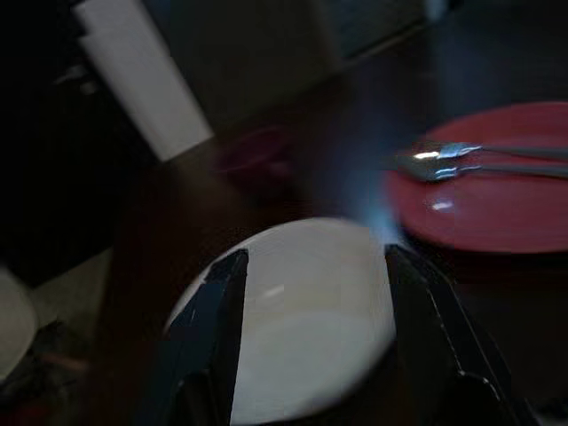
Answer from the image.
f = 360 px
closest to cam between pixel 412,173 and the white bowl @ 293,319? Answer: The white bowl @ 293,319.
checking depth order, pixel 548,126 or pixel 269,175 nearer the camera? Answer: Pixel 548,126.
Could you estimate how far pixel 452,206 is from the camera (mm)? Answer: 299 millimeters.
